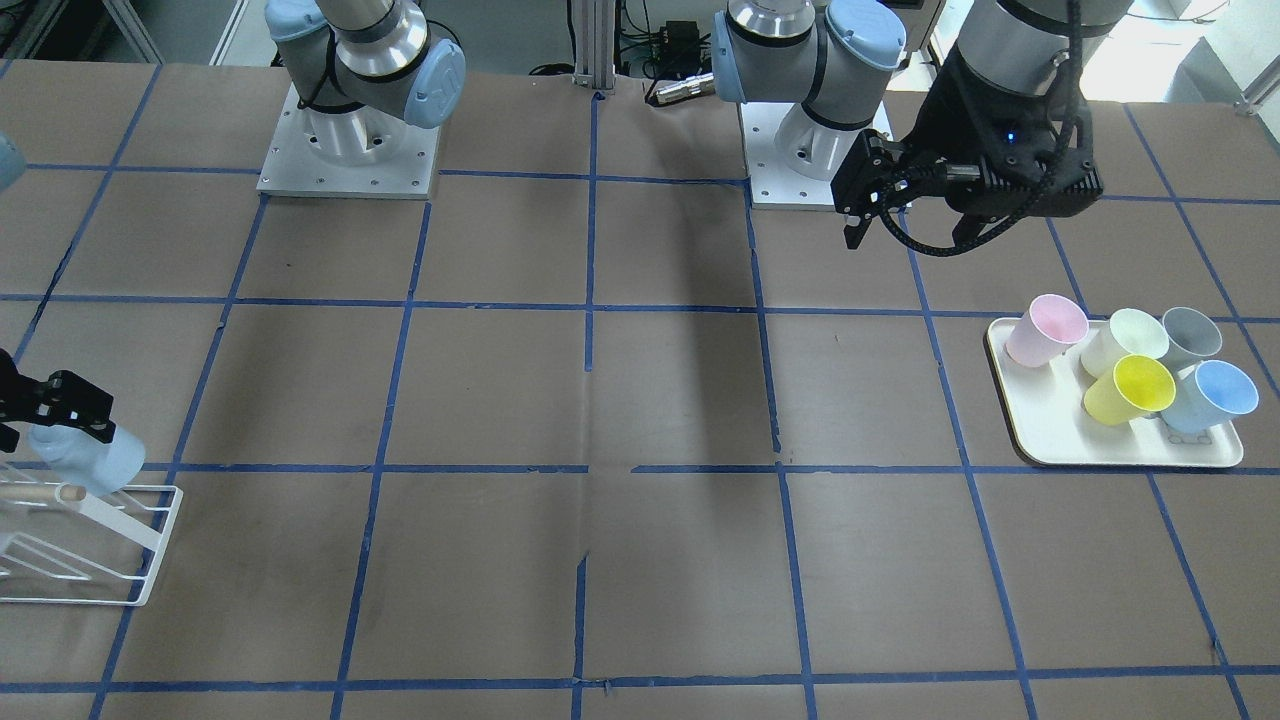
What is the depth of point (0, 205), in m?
1.011
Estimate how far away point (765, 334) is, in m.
0.960
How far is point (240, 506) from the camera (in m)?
0.811
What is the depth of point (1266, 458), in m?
0.902
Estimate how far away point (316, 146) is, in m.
1.057
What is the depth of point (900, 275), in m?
1.032
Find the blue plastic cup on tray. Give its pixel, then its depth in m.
(1206, 400), 0.861 m
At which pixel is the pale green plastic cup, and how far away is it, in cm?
(1134, 332), 92.3 cm
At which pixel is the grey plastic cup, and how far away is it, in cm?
(1193, 338), 92.5 cm
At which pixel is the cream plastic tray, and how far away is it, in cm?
(1048, 420), 91.0 cm
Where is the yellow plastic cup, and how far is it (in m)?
(1138, 384), 0.891 m
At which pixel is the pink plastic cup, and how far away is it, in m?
(1051, 323), 0.940 m
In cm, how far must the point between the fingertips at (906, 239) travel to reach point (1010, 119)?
16.1
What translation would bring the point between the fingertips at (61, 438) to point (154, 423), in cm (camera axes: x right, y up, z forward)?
-2.6, 0.1, 16.8
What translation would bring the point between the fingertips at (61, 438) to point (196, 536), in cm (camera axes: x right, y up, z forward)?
6.6, -12.3, 10.5
